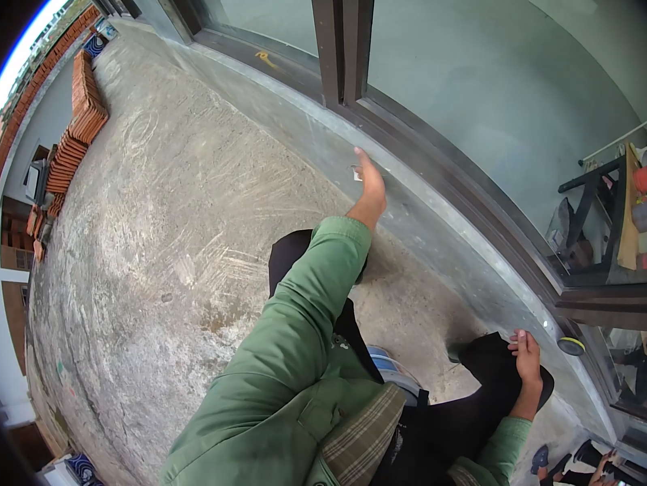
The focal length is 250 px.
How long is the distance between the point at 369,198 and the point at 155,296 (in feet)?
3.56

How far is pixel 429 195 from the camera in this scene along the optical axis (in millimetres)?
483

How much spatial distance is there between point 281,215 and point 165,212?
614 millimetres

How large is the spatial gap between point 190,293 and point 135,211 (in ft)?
1.92

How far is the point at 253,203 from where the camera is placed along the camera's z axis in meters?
1.01

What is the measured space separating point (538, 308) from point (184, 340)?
128.6 centimetres

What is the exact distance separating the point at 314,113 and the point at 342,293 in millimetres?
426

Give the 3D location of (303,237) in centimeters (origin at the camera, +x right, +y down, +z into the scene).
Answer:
(-3.7, -1.0, 45.8)

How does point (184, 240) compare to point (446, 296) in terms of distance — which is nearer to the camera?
point (446, 296)

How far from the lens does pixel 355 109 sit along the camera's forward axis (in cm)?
47.5

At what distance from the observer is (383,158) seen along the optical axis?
505mm

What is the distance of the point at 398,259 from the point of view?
3.029ft

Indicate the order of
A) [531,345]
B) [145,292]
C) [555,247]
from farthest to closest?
1. [145,292]
2. [555,247]
3. [531,345]

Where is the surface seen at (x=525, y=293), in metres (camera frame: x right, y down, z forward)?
(0.477, 0.121, 0.439)

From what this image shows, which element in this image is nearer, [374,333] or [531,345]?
[531,345]

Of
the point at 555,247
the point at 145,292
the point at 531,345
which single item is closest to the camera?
the point at 531,345

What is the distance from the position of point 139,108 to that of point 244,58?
1237mm

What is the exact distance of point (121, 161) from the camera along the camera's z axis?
1122 millimetres

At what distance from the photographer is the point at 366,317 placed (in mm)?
909

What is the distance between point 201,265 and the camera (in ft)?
3.22

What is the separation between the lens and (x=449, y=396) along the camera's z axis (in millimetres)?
829

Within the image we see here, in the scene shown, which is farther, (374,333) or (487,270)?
(374,333)

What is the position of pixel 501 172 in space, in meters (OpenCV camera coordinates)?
(0.714, -0.291, 0.792)
